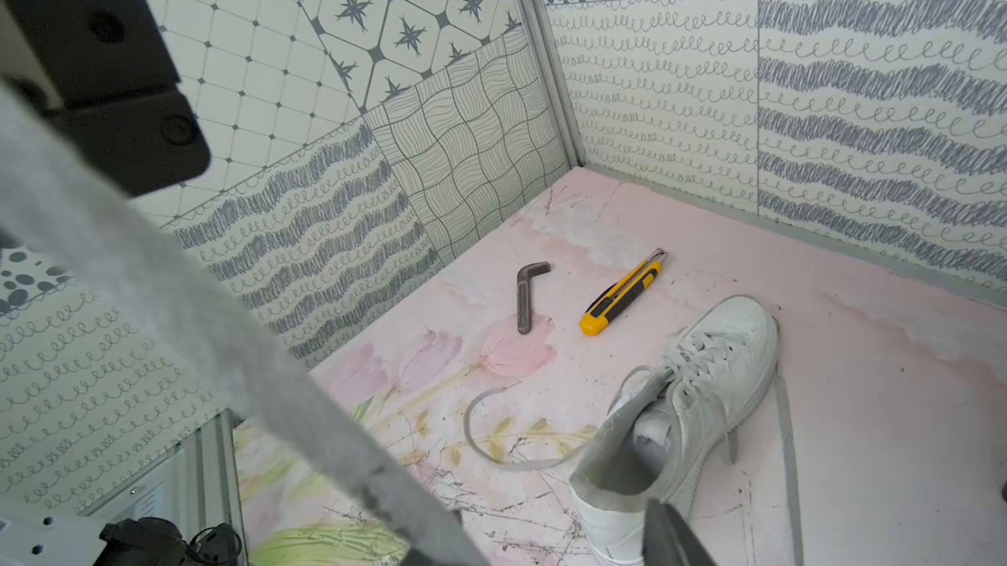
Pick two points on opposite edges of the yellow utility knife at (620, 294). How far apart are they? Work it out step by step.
Real span ≈ 15.6 cm
Edges: (582, 330), (666, 252)
Apparent span = √((666 − 582)² + (330 − 252)²) = 115 px
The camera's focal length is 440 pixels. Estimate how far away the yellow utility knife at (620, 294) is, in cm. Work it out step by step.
Depth = focal length × real span ÷ apparent span = 440 × 15.6 ÷ 115 = 59.7 cm
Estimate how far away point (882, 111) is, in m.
0.435
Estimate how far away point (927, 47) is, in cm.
38.1
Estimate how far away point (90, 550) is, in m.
0.349
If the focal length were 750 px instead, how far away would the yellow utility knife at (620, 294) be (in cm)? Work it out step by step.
Depth = focal length × real span ÷ apparent span = 750 × 15.6 ÷ 115 = 101.7 cm
